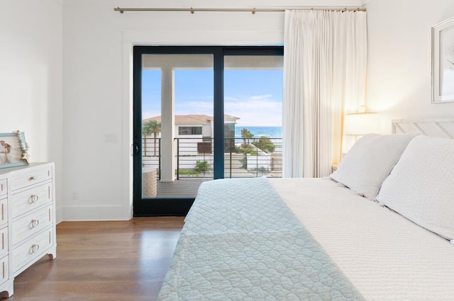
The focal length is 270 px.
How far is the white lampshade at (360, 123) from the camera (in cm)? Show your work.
Edges: (343, 124), (380, 124)
Physical size ≈ 38.2 cm
Size in pixels = 380 - 343 = 37 px
Distance from the camera = focal length × physical size / size in pixels = 270 × 38.2 / 37 = 278.8 cm
